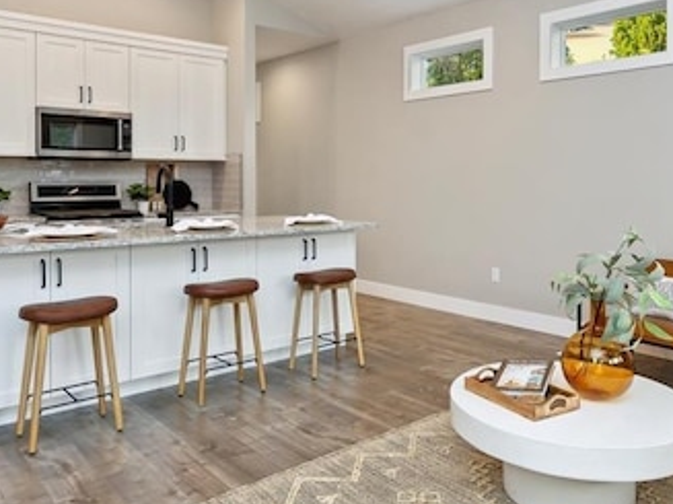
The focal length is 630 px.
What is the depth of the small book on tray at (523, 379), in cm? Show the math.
Endpoints: (494, 377), (550, 377)
Actual size ≈ 22.2 cm
Apparent size = 550 - 494 = 56 px
Distance = focal length · actual size / apparent size = 630 · 22.2 / 56 = 249.8 cm
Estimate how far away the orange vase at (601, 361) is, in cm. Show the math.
Endpoints: (560, 366), (634, 366)
Actual size ≈ 29.0 cm
Apparent size = 634 - 560 = 74 px
Distance = focal length · actual size / apparent size = 630 · 29.0 / 74 = 246.9 cm
